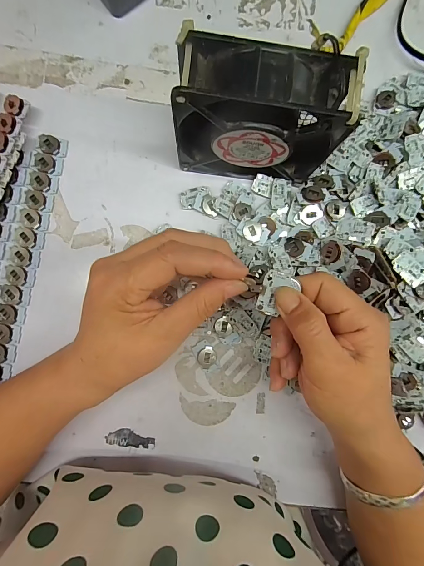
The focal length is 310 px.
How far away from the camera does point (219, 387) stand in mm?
293

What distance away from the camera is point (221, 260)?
173 millimetres

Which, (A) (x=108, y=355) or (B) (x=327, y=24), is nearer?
(A) (x=108, y=355)

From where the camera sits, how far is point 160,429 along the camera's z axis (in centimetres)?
29.0

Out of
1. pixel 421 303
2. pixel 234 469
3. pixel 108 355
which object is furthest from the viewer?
pixel 234 469

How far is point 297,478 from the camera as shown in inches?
11.62

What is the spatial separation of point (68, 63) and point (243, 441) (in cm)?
40.1

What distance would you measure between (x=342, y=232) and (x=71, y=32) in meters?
0.320

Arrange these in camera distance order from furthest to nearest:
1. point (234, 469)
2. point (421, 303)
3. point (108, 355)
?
point (234, 469), point (421, 303), point (108, 355)

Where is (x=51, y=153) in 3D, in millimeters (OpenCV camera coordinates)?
(-151, -122, 287)

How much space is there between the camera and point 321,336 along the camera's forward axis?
0.599 ft

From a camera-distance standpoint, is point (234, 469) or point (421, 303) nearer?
point (421, 303)

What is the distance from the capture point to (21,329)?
28.5 centimetres

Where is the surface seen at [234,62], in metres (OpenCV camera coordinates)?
(0.014, -0.136, 0.189)

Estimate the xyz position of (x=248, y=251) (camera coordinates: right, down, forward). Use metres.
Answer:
(0.034, -0.029, 0.284)

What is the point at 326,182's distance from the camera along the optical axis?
283 millimetres

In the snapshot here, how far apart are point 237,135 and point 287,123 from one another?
3.6cm

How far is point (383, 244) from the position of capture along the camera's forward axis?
0.865 ft

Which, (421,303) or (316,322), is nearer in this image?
(316,322)

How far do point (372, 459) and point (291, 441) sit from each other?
0.343 ft

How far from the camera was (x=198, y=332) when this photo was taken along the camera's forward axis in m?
0.287

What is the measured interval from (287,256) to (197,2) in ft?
0.885

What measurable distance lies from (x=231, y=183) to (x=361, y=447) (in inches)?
9.46
